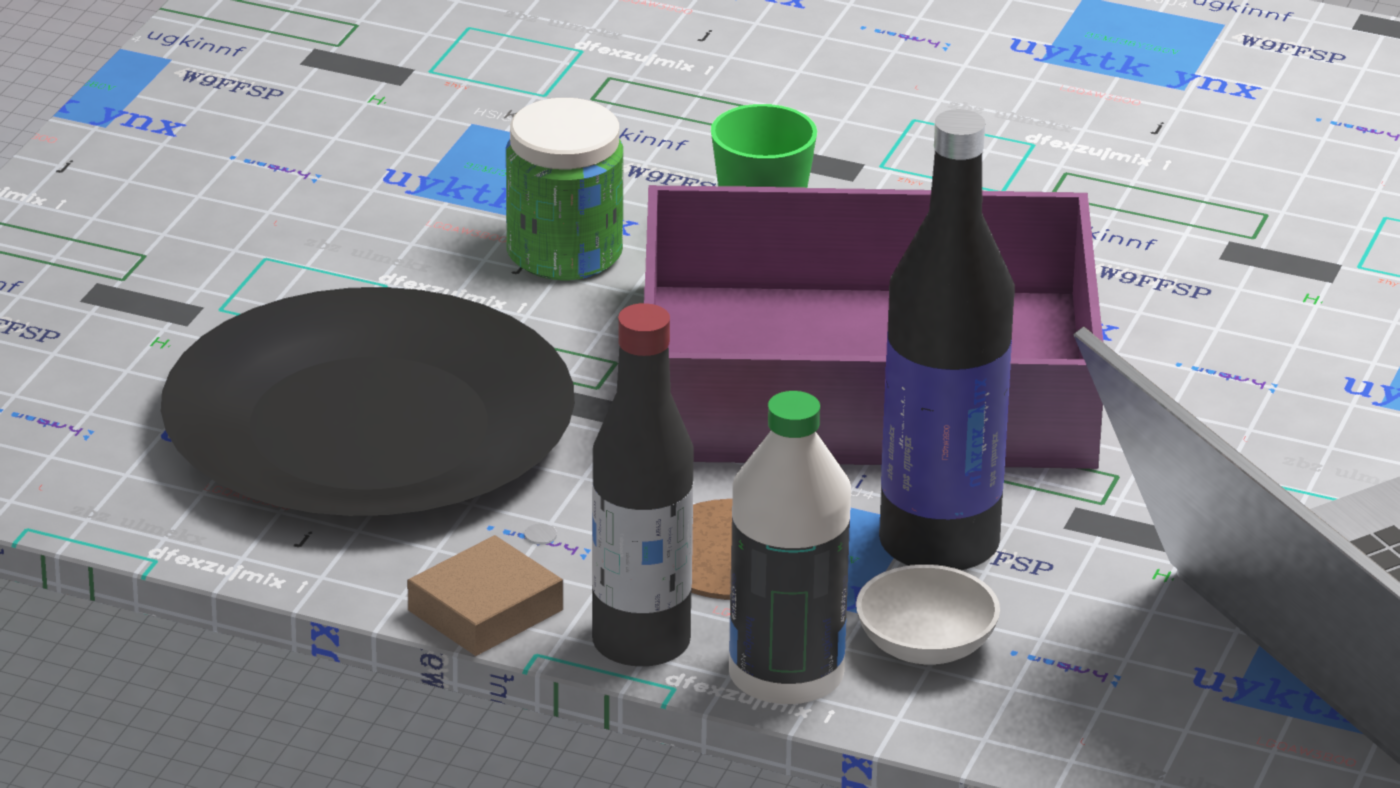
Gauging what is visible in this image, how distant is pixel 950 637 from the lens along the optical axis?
9.949 feet

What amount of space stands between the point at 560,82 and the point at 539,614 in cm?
65.9

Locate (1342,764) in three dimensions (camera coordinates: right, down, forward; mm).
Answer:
(378, 218, 2940)

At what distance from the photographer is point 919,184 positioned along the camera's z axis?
3.48 meters

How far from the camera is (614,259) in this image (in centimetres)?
337.9

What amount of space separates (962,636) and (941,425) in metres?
0.13

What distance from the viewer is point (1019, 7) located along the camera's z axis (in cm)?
369.6

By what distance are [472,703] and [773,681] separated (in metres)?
1.18

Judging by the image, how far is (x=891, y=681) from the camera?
3.00 meters

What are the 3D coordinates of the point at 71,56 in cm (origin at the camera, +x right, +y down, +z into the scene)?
(-63.1, -33.9, 501.1)

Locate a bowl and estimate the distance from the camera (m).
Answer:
[927,613], 3.052 m

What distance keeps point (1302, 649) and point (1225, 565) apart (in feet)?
0.23

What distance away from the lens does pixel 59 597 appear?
424.2cm

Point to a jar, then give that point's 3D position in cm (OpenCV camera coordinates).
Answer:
[564,189], at (-9.0, -13.6, 332.6)

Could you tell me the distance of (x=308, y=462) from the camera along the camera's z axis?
10.432ft

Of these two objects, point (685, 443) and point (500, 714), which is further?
point (500, 714)

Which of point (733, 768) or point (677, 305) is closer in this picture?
point (677, 305)

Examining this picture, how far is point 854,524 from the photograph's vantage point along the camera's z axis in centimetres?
313.8
